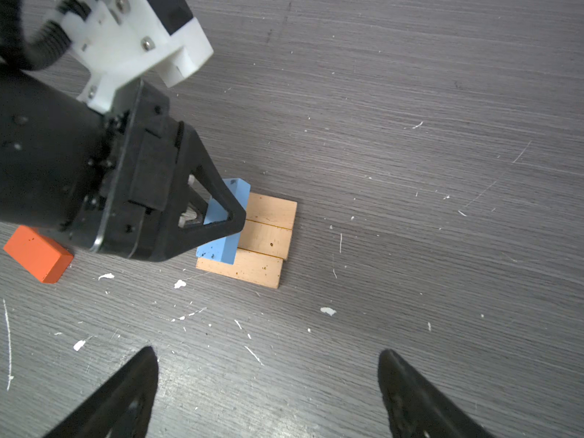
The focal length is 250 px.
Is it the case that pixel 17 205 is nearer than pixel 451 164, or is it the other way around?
pixel 17 205

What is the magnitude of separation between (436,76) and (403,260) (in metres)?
0.186

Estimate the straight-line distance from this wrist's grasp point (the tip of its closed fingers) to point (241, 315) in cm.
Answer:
12.8

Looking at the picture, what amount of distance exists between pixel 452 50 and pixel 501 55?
0.046 m

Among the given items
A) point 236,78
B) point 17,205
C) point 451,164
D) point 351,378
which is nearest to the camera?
point 17,205

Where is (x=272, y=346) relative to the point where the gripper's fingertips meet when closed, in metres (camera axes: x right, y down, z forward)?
(-0.008, 0.051, 0.114)

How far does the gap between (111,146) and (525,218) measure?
309mm

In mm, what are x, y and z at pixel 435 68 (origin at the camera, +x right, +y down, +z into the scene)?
(148, -148, 273)

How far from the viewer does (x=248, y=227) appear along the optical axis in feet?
0.714

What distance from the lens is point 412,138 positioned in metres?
0.254

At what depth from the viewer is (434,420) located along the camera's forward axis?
0.064m

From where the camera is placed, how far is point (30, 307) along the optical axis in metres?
0.214

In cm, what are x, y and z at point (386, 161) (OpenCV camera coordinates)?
(9.0, -5.2, 24.8)

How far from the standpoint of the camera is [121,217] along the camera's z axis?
0.084 metres

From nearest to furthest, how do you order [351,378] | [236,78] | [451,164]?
[351,378] → [451,164] → [236,78]

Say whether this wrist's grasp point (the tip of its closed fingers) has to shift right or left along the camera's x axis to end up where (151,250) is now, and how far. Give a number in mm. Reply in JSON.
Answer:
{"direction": "left", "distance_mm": 53}

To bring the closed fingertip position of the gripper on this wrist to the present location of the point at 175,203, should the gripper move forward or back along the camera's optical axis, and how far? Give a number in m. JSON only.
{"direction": "forward", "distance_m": 0.021}

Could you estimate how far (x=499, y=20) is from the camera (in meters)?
0.287

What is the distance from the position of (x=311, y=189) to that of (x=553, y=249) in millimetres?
206

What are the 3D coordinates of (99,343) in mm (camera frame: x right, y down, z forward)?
(-176, 107, 207)

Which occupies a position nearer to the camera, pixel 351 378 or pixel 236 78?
pixel 351 378

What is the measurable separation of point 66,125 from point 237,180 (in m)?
0.107

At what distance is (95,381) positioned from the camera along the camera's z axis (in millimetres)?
200

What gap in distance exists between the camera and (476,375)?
0.669 ft

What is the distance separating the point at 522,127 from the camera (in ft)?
0.838

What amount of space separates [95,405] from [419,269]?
22.9 centimetres

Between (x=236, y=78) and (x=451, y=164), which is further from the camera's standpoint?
(x=236, y=78)
